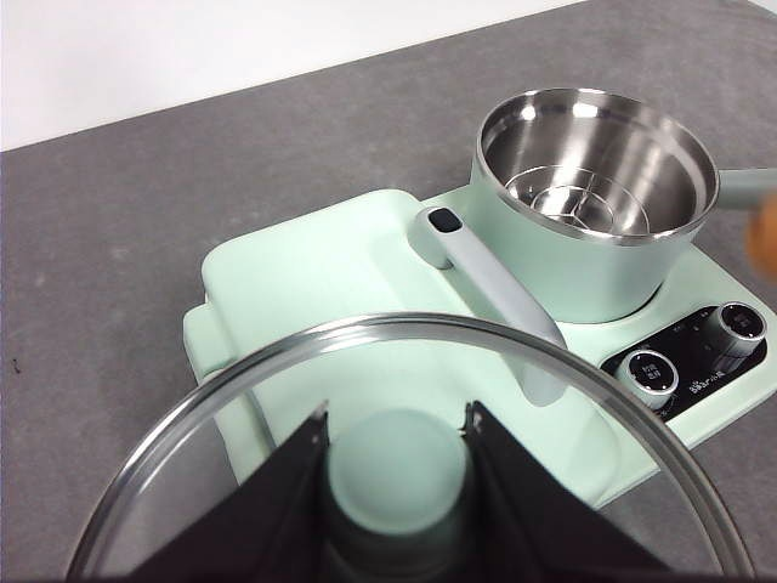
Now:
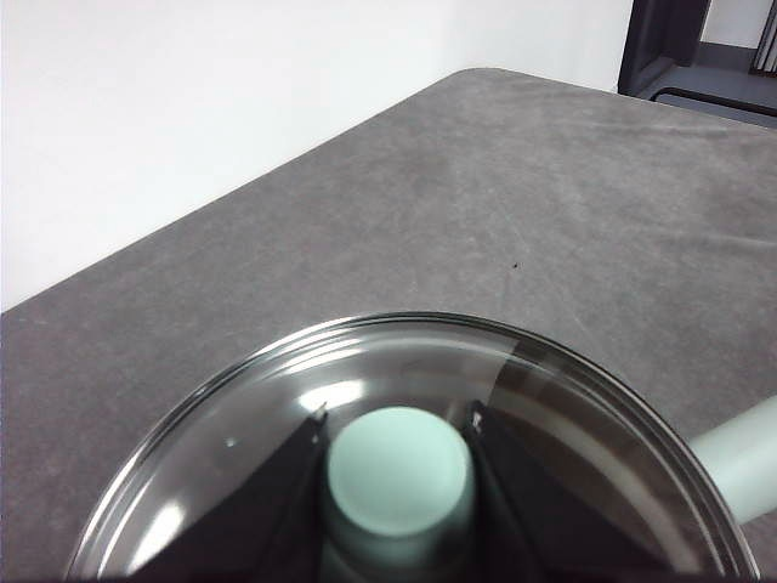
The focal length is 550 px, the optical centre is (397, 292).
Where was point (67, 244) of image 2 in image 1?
[380, 33]
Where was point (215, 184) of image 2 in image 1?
[472, 18]
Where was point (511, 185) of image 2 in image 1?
[687, 74]
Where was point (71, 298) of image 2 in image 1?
[375, 68]
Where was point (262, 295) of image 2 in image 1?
[493, 97]
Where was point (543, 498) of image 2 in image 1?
on the gripper
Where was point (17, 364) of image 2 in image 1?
[348, 95]
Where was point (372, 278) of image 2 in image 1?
hidden
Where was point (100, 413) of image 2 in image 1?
[396, 131]
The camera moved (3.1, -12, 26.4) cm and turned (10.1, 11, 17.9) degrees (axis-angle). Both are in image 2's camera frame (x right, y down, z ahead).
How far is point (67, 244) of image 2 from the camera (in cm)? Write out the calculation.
Same point in image 1: (380, 33)
Lens distortion: small
With the camera's turn undone = (380, 33) rotated by (-10.1, -11, -17.9) degrees = (215, 168)
Disparity in x = 215 - 67 = 148 px
Pixels from centre = 215 - 397 = -182 px
Depth = (focal length * move right - pixels from centre * move ahead) / disparity = (550 * 3.1 - (-182) * 26.4) / 148 = (1705 - (-4804.8)) / 148 = 6509.8 / 148 = 44.0 cm
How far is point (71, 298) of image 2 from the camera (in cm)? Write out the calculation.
Same point in image 1: (375, 68)
Lens distortion: small
With the camera's turn undone = (375, 68) rotated by (-10.1, -11, -17.9) degrees = (220, 201)
Disparity in x = 220 - 71 = 149 px
Pixels from centre = 220 - 397 = -177 px
Depth = (focal length * move right - pixels from centre * move ahead) / disparity = (550 * 3.1 - (-177) * 26.4) / 149 = (1705 - (-4672.8)) / 149 = 6377.8 / 149 = 42.8 cm
